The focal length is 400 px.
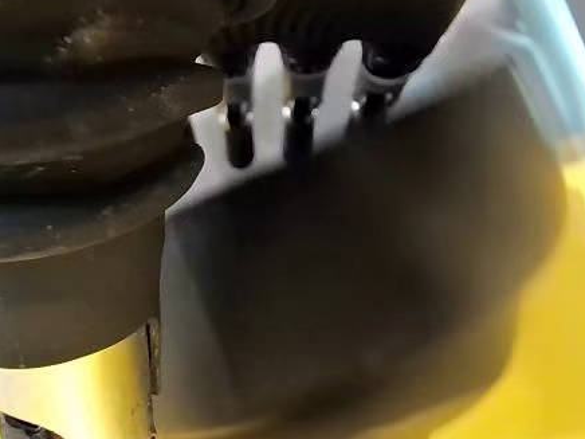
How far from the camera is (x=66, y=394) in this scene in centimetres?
7.4

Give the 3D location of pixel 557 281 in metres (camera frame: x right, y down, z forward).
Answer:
(0.097, 0.022, 0.165)

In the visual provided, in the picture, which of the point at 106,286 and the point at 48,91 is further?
the point at 106,286

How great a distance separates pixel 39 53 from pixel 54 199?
0.066ft

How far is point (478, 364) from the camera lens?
0.152 metres

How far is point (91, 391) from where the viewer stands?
0.076 metres

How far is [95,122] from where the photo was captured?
4.8 centimetres

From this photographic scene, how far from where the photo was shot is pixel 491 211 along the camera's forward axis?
0.155 m

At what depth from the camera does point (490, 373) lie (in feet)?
0.502

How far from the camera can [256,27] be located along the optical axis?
90mm

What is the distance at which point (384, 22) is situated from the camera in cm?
9.6

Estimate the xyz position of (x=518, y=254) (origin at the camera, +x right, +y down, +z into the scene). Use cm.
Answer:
(8.1, 1.2, 16.0)

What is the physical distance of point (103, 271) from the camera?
0.066 meters

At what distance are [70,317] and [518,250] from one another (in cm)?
15.1

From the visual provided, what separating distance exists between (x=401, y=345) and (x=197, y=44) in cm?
12.5

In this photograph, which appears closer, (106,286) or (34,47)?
(34,47)

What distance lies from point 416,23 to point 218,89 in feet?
0.187

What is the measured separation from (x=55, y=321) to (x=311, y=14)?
0.079 m

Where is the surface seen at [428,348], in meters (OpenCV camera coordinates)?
(0.046, 0.044, 0.150)

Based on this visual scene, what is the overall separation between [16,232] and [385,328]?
126mm
